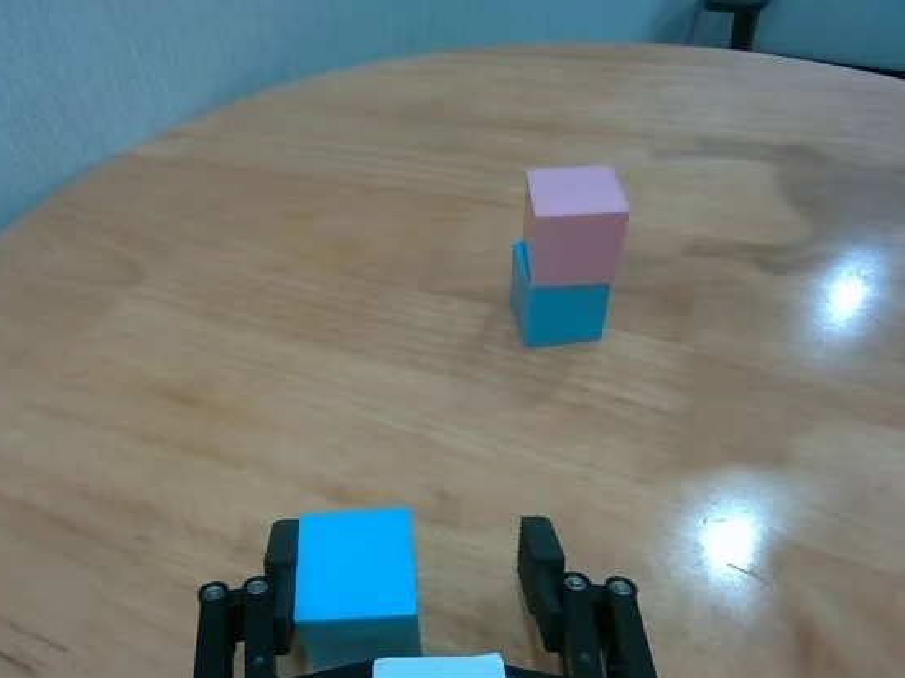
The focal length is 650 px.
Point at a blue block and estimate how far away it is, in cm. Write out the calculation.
Position in the image: (354, 585)
Edges: (296, 592), (414, 584)
Apparent span = sqrt((414 - 296)^2 + (592 - 584)^2) = 118 px
Physical span: about 2.9 cm
Distance from the camera = focal length * physical span / apparent span = 650 * 2.9 / 118 = 16.0 cm
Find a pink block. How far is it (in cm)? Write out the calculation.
Position in the image: (573, 203)
Edges: (575, 168), (575, 283)
Apparent span = 283 - 168 = 115 px
Physical span: about 4.0 cm
Distance from the camera = focal length * physical span / apparent span = 650 * 4.0 / 115 = 22.6 cm
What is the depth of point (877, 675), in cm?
15.9
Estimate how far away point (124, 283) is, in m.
0.311
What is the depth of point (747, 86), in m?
0.391
